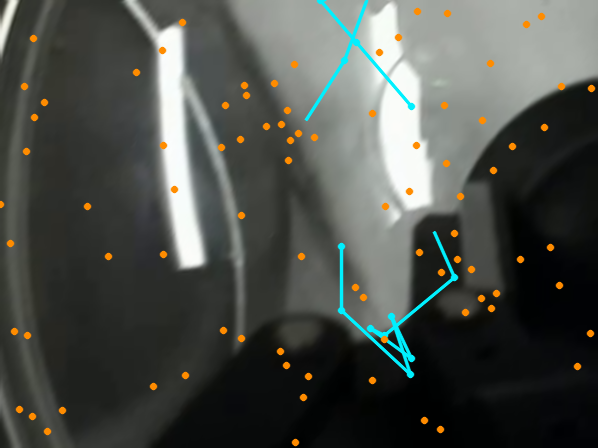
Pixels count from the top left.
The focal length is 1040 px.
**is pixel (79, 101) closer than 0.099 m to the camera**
Nope

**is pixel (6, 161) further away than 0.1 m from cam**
Yep

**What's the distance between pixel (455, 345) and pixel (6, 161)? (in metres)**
Just about 0.130 m.

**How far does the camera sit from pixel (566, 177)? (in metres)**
The camera is 0.153 m from pixel (566, 177).

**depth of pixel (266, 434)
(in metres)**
The depth is 0.107 m.

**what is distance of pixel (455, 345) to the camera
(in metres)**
About 0.119 m from the camera.

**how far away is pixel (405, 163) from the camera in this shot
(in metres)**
0.368 m or so.

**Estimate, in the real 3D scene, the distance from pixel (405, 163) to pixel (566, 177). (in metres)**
It's about 0.216 m.

